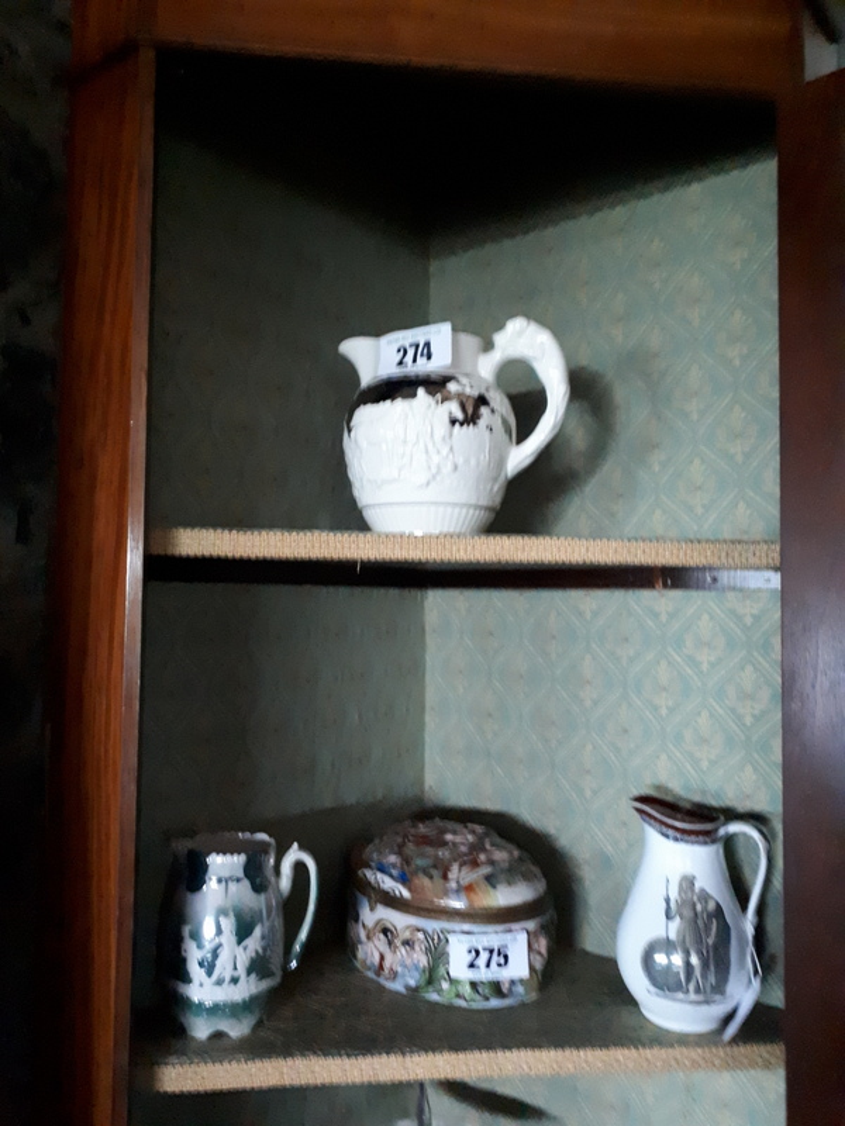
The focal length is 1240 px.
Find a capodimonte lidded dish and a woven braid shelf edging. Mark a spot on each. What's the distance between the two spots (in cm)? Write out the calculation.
Capodimonte lidded dish: at (451, 914), depth ~ 91.3 cm
Woven braid shelf edging: at (451, 1066), depth ~ 84.1 cm
Gap across the image ~ 8.3 cm
Depth gap = 91.3 - 84.1 = 7.2 cm
Straight-line distance = sqrt(gap across the image**2 + depth gap**2) = sqrt(8.3**2 + 7.2**2) = 11.0 cm
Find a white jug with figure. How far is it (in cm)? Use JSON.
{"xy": [690, 921], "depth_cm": 88.9}
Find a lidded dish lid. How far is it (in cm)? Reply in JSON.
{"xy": [449, 869], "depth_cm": 94.3}
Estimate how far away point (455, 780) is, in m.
1.147
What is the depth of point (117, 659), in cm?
80.2
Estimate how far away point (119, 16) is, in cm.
81.2
